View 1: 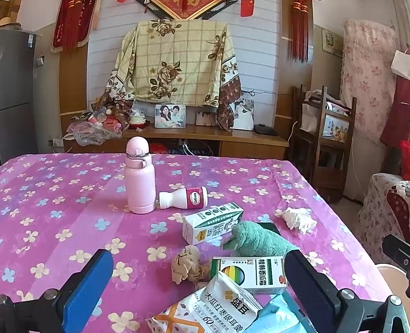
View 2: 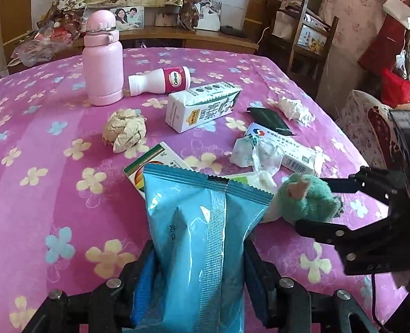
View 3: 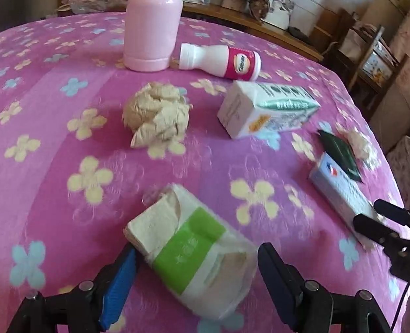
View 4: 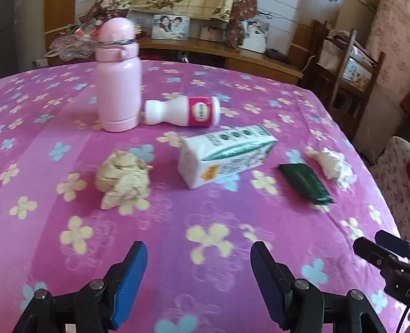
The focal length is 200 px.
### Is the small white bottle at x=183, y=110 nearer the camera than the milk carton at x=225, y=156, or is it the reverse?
milk carton

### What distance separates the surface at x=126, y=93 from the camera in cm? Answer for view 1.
147.0

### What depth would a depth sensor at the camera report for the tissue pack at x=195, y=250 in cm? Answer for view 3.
10.4

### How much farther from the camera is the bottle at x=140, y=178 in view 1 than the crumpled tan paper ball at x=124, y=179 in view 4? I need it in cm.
23.0

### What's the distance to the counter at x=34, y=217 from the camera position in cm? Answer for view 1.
35.4

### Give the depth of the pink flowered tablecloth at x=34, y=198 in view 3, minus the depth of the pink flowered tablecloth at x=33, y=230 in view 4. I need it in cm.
-3.5

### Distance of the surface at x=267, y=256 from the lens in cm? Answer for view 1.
24.9

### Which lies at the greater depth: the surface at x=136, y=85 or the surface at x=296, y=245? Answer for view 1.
surface at x=136, y=85

